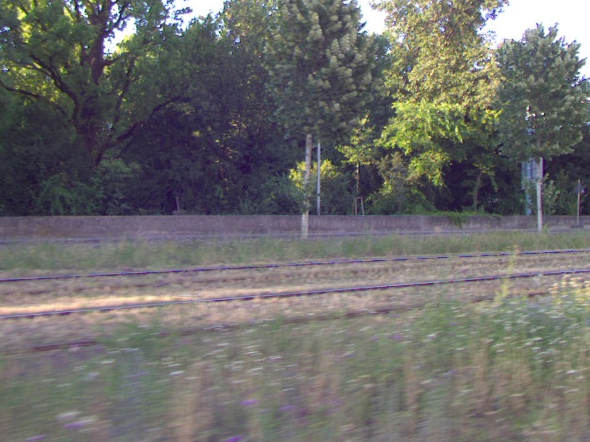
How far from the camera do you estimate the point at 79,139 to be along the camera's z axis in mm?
25743

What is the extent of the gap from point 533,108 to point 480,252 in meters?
9.54

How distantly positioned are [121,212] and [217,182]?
17.4 ft

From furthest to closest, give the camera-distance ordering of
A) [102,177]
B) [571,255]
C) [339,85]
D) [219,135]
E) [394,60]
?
[394,60], [219,135], [102,177], [339,85], [571,255]

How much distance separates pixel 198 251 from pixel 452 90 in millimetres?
32799

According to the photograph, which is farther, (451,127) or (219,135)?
(451,127)

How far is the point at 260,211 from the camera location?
28713mm

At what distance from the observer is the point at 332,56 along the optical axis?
1555 centimetres

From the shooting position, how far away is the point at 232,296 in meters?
7.66

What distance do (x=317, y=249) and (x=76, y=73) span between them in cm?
1597

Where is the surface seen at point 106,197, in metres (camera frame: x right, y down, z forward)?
(-7.95, -0.92, 25.61)

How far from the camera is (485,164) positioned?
40099 millimetres

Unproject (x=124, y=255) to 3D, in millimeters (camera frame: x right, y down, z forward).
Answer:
(-3212, 632, 11552)

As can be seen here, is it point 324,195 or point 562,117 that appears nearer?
point 562,117

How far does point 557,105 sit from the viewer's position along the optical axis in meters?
21.6

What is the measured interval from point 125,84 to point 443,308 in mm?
21353

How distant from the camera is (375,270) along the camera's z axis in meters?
10.7

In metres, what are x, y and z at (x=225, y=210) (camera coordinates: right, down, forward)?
(-3.19, -0.47, 28.04)

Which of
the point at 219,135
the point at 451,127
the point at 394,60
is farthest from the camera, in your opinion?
the point at 394,60

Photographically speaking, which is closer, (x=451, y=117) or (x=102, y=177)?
(x=102, y=177)

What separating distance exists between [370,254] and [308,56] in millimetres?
5392

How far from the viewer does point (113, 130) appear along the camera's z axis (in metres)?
29.7

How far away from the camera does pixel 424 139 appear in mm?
35435
